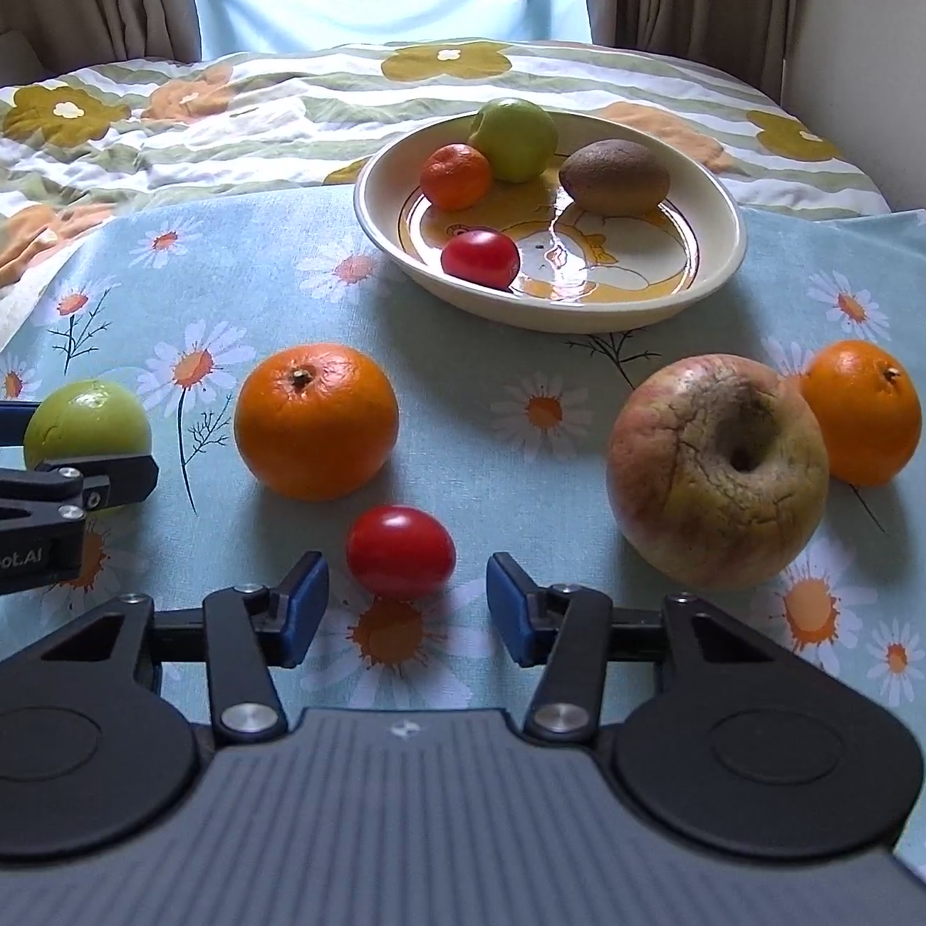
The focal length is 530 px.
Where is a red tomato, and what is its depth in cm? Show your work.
Location: (398, 551)
Edges: (346, 553), (455, 553)
Apparent span = 455 - 346 = 109 px
True span ~ 3.3 cm
Depth = focal length * true span / apparent span = 530 * 3.3 / 109 = 16.0 cm
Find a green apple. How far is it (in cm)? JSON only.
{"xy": [513, 133], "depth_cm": 25.2}
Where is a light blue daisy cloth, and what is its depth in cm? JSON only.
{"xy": [169, 303], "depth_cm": 26.8}
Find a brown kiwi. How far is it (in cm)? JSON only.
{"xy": [608, 178], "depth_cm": 23.6}
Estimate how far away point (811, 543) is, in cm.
15.5
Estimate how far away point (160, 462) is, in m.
0.209
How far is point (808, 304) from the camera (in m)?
0.221
